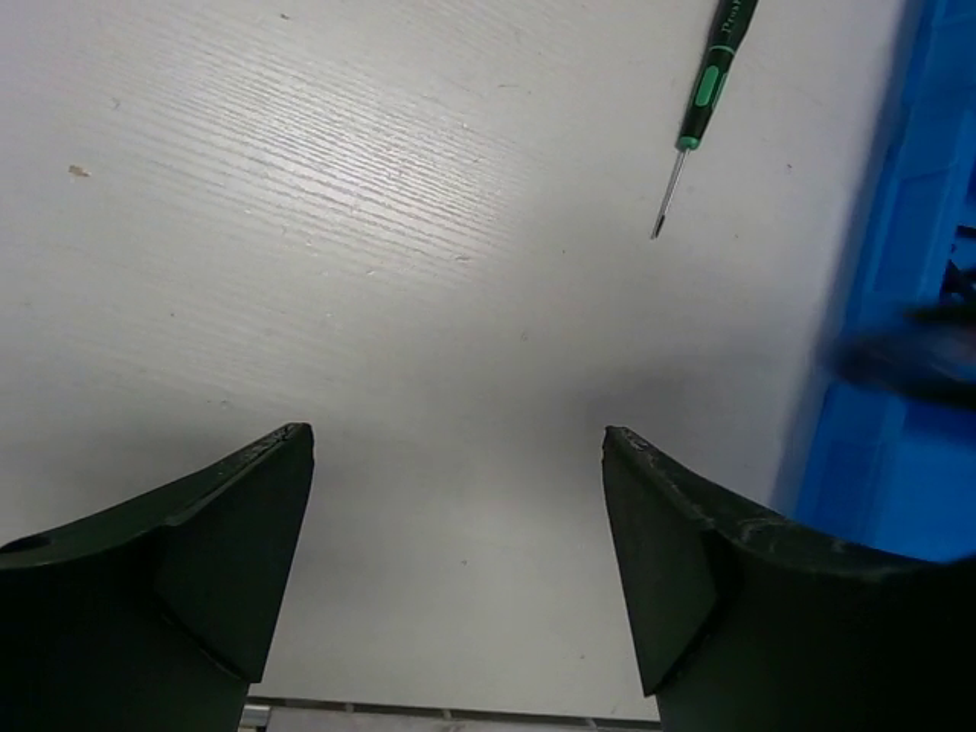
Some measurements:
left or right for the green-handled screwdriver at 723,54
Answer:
right
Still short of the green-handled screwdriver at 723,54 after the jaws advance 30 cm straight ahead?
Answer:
no
